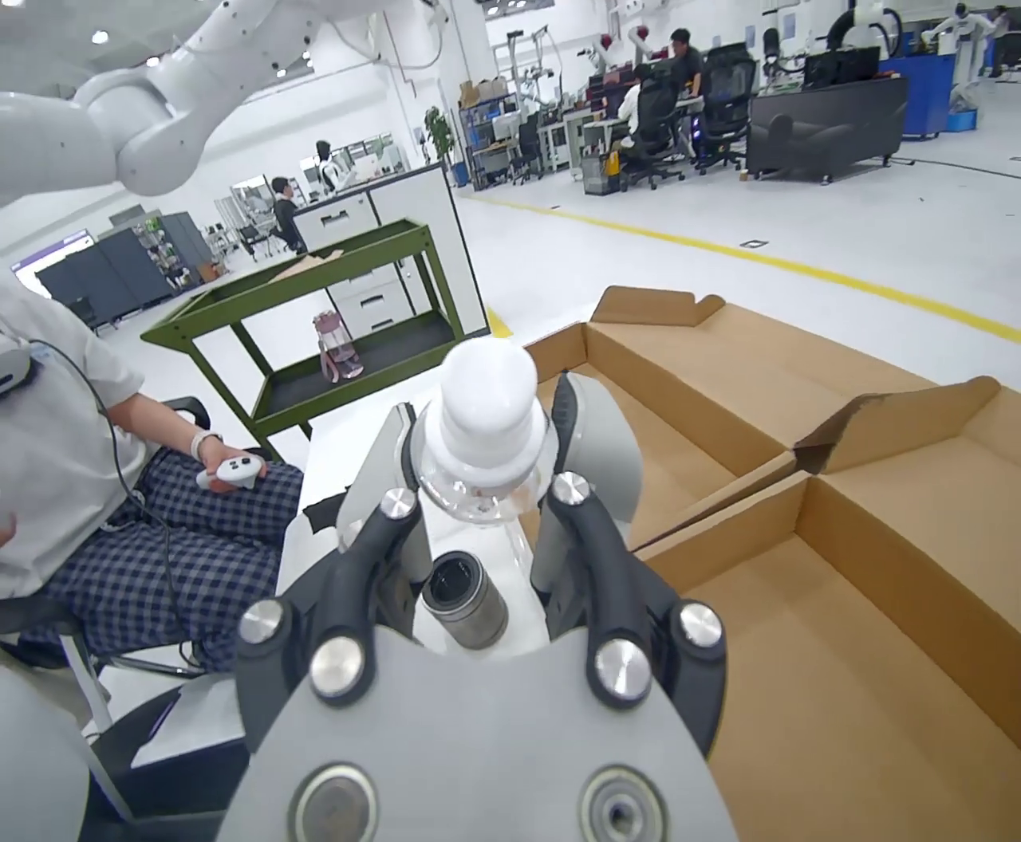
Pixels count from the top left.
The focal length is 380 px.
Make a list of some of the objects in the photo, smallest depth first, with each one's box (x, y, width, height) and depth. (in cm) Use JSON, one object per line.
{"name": "cardboard box", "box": [528, 287, 402, 262], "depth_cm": 34.8}
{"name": "green utility cart", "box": [142, 219, 327, 239], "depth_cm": 117.4}
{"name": "white drawer cabinet", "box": [295, 193, 83, 58], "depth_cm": 182.4}
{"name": "white drawer cabinet", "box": [327, 266, 70, 35], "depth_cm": 195.1}
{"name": "white drawer cabinet", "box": [337, 281, 76, 58], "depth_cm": 201.6}
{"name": "black office chair", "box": [696, 44, 62, 131], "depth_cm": 348.8}
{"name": "black office chair", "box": [620, 77, 64, 115], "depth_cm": 385.9}
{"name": "cardboard box", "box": [459, 81, 21, 27], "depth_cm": 534.1}
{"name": "black office chair", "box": [511, 113, 31, 70], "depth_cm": 559.8}
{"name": "green potted plant", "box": [424, 106, 31, 65], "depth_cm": 571.8}
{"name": "black office chair", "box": [238, 225, 35, 36], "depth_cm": 574.5}

